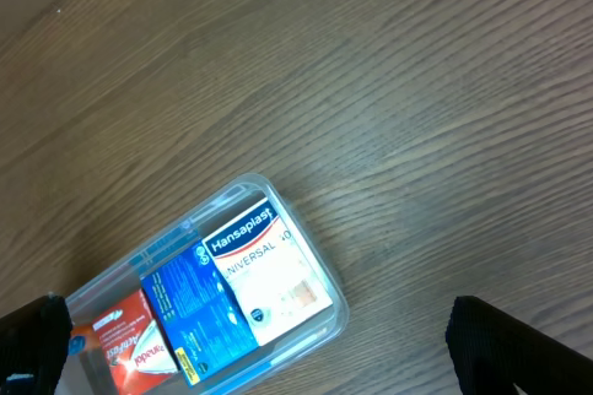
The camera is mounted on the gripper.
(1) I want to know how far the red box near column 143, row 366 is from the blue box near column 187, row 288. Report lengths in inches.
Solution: 3.6
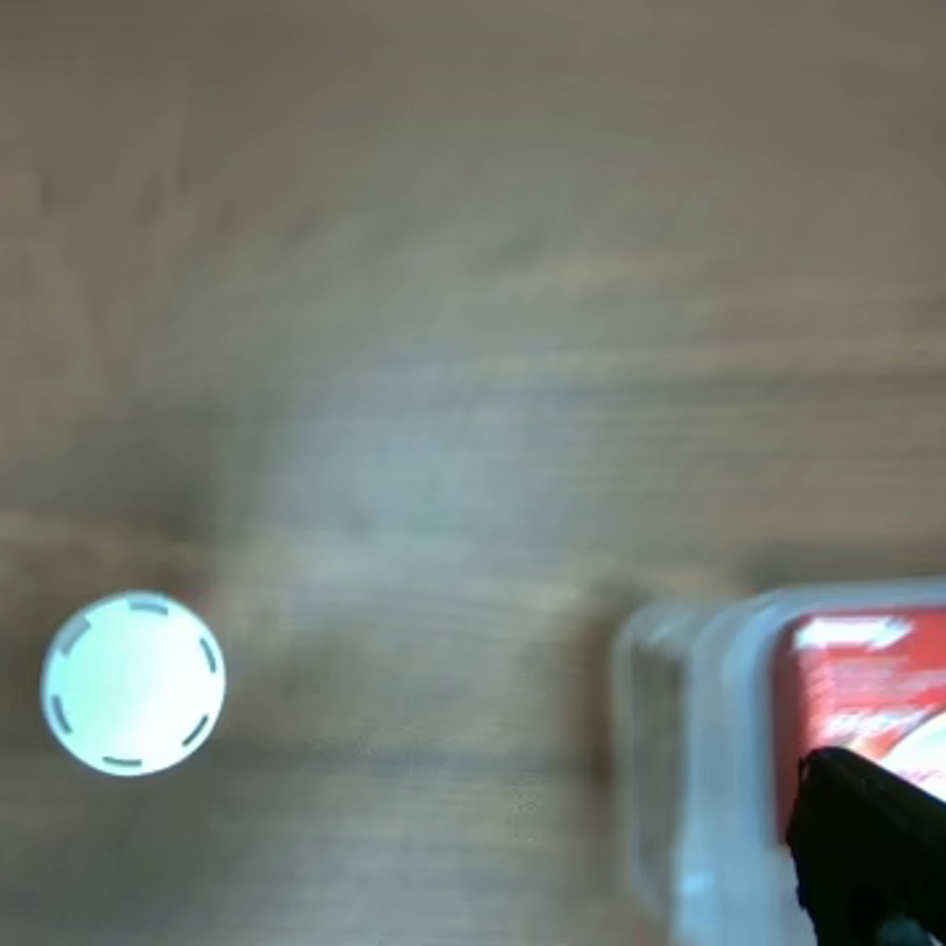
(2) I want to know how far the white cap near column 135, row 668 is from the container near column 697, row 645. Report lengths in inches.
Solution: 9.4
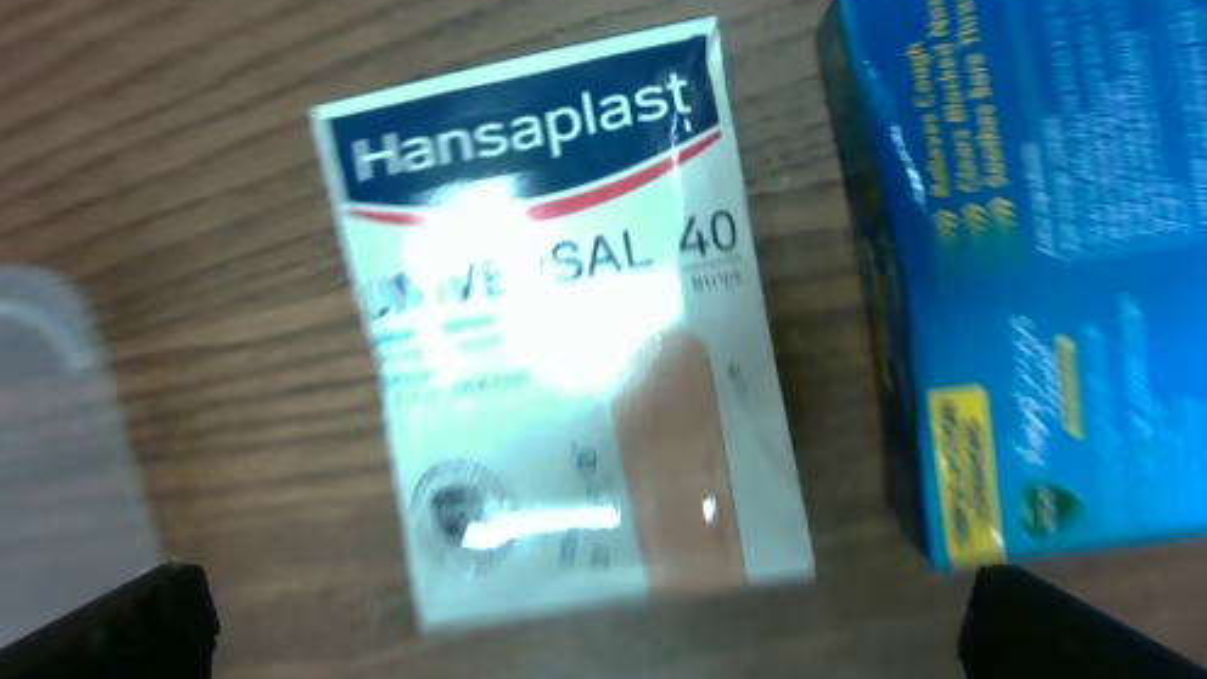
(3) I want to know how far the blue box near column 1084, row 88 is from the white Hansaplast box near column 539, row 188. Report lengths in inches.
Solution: 3.9
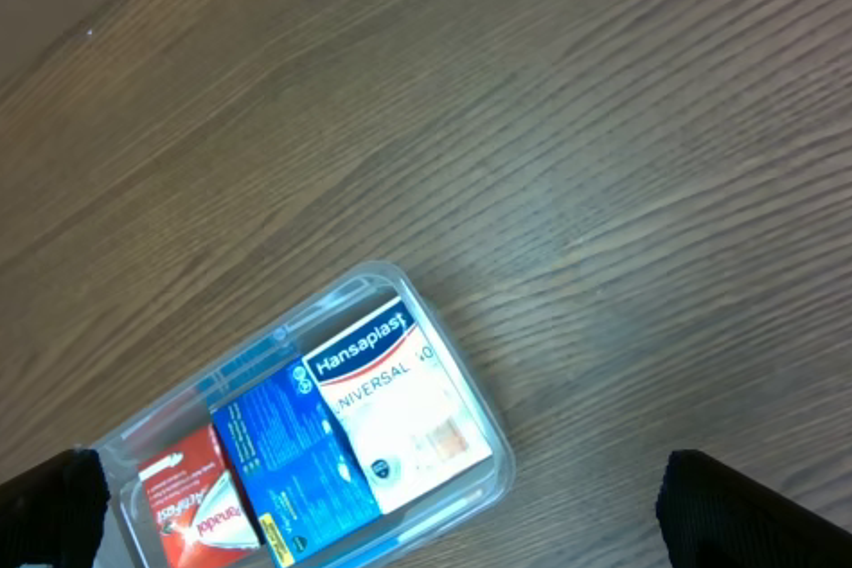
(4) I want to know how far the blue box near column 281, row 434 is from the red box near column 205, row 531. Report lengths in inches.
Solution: 3.5
